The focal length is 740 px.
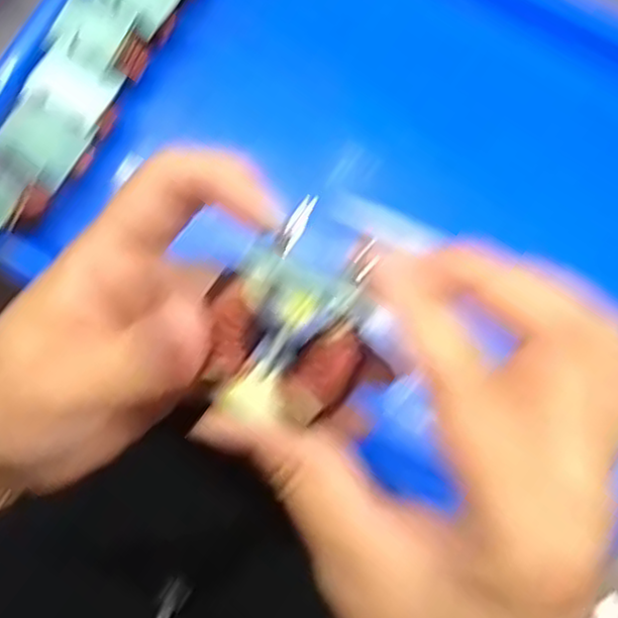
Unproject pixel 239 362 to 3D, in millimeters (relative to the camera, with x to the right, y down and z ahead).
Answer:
(-18, 12, 190)

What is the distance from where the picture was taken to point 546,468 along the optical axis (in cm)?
17.6

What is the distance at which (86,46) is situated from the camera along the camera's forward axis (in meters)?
0.309

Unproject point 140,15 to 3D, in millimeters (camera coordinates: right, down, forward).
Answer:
(-77, -133, 315)

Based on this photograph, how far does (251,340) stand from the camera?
0.188 metres

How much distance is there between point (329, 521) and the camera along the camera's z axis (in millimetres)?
196

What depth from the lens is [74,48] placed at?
0.306m

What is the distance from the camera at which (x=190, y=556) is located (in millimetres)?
451

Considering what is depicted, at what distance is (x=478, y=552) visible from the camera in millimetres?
177

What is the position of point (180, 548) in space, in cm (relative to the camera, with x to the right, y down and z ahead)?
(-7.7, 13.4, 45.2)

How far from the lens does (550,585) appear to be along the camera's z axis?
0.578 ft

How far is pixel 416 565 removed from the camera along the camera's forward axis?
189 mm
